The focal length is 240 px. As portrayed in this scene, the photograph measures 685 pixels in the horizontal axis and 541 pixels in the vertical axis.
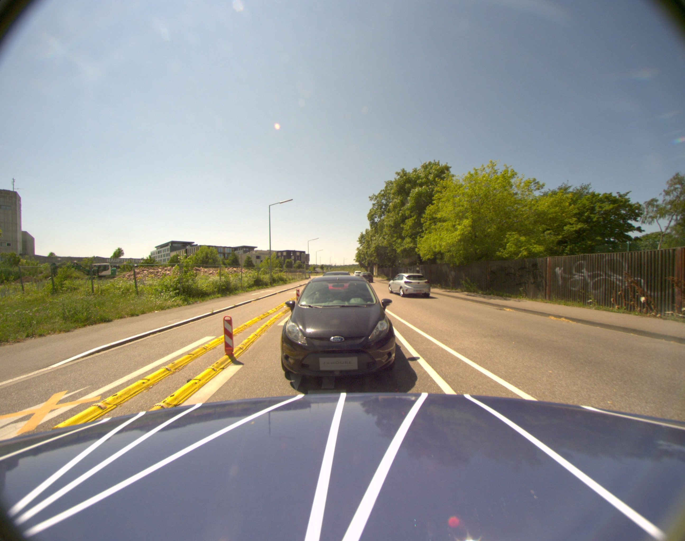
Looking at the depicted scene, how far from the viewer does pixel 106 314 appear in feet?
28.5

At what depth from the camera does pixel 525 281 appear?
12.2 metres

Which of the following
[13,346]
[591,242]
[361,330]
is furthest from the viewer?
[591,242]

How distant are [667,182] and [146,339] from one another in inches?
3354

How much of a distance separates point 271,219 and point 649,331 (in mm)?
24823

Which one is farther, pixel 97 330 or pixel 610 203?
pixel 610 203

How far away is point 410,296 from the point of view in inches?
513

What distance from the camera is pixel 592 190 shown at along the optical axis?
160 ft

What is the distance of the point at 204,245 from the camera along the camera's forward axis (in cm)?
6513

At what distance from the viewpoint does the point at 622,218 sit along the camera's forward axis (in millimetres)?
47259

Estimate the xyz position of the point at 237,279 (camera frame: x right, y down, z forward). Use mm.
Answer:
(-8315, 472, 18786)

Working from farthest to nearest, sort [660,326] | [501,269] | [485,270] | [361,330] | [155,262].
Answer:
1. [155,262]
2. [485,270]
3. [501,269]
4. [660,326]
5. [361,330]

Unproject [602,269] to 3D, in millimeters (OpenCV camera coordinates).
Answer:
(9439, -120, 8774)

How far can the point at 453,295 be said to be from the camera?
49.3ft

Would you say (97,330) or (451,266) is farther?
(451,266)

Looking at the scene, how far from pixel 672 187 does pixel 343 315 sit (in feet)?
254

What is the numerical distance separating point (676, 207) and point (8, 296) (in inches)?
3561

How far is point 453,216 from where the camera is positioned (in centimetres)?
1442

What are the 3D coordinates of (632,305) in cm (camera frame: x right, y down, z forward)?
(951, 108, 794)

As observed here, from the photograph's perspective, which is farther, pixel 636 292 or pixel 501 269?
pixel 501 269

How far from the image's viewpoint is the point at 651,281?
7464 millimetres

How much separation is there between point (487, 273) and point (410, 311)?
8.32 metres

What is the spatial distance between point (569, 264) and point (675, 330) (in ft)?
13.6
